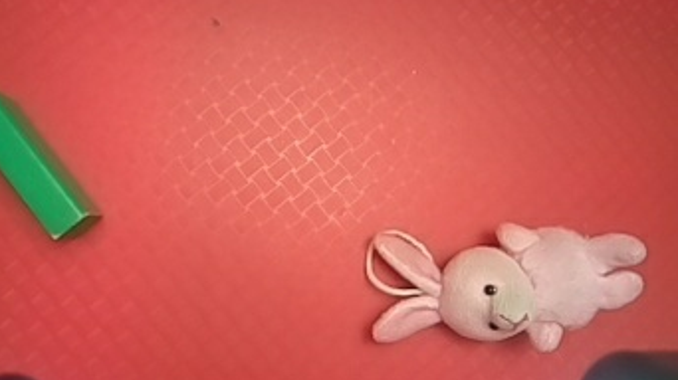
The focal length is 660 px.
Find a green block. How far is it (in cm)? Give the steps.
Pixel: (26, 163)
Edge pixels: (4, 179), (47, 147)
Span in pixels = √((47 − 4)² + (179 − 147)²) = 54 px
Actual span ≈ 2.0 cm
Depth = focal length × actual span / span in pixels = 660 × 2.0 / 54 = 24.4 cm
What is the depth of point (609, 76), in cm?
29.3
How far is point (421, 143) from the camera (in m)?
0.281
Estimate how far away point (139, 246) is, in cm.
26.5
